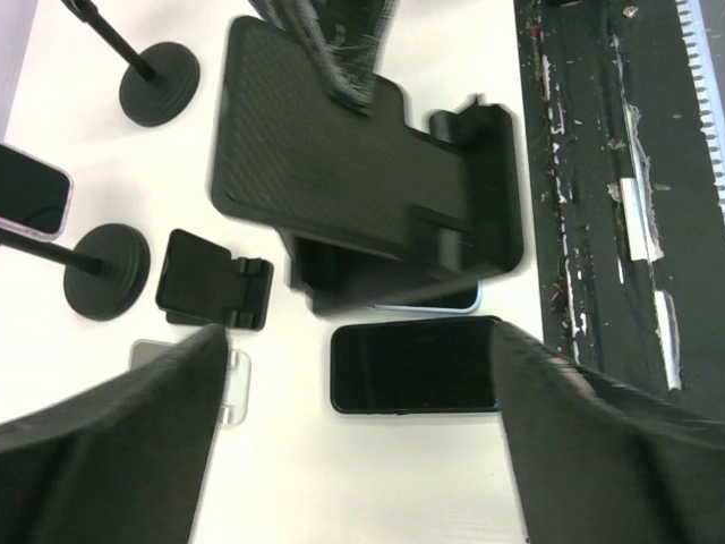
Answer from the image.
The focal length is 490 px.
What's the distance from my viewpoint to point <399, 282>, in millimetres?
189 mm
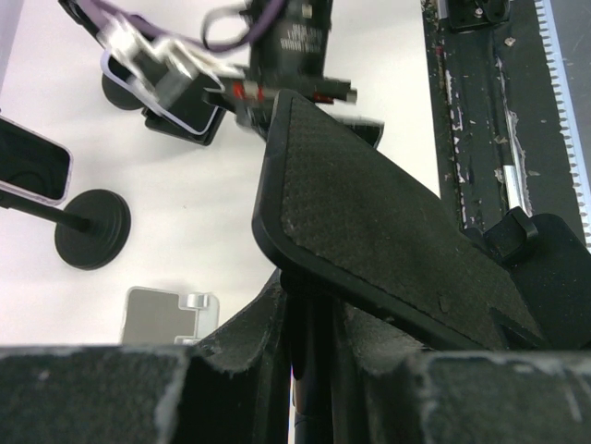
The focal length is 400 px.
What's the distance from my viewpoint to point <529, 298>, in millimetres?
118 mm
